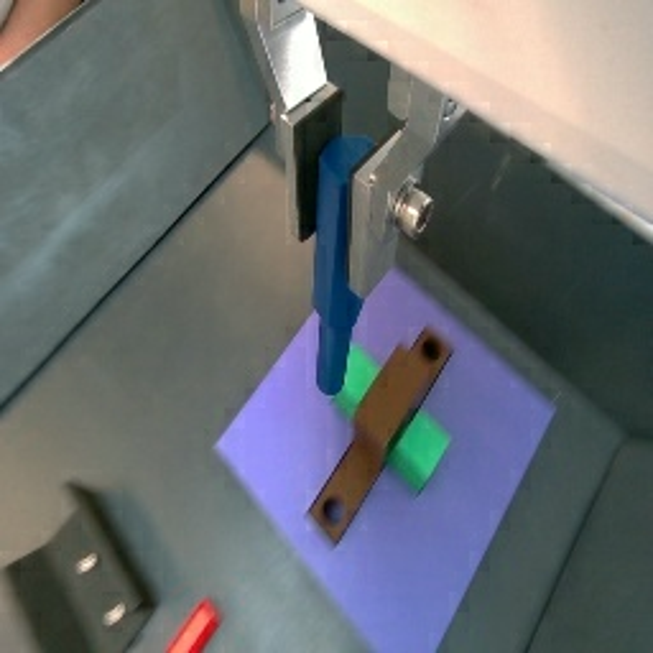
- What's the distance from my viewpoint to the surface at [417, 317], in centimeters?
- 41.5 cm
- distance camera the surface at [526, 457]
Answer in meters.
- 0.360 m
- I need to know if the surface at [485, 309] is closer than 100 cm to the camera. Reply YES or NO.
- YES
